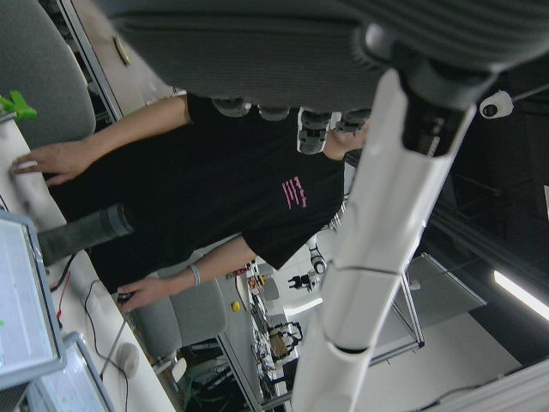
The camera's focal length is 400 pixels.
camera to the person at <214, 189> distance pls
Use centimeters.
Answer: roughly 104 cm
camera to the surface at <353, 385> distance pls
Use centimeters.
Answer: roughly 16 cm
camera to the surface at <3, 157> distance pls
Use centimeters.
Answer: roughly 82 cm
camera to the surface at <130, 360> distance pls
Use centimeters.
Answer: roughly 99 cm
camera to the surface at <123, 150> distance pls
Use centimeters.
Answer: roughly 104 cm
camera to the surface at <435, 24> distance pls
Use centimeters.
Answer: roughly 6 cm
